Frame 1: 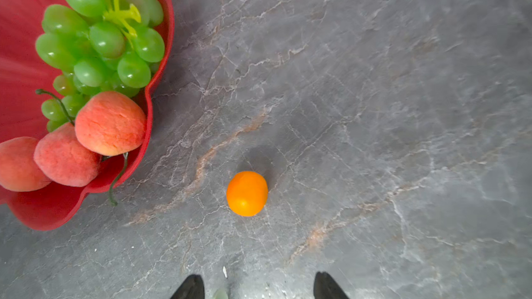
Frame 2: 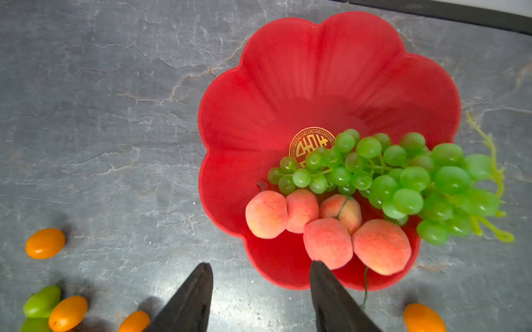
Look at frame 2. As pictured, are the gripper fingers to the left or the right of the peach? Left.
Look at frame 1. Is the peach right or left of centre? Left.
